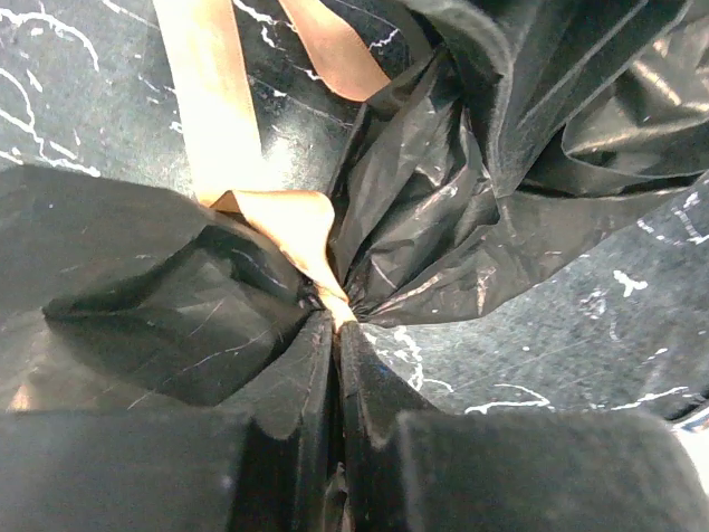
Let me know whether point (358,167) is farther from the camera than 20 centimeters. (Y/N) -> N
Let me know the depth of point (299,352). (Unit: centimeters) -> 11.1 centimeters
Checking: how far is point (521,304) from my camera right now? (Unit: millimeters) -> 202 millimeters
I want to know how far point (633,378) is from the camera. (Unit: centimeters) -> 21.6 centimeters
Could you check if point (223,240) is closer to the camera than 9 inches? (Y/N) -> Y
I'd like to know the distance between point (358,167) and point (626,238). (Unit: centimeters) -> 13.8 centimeters
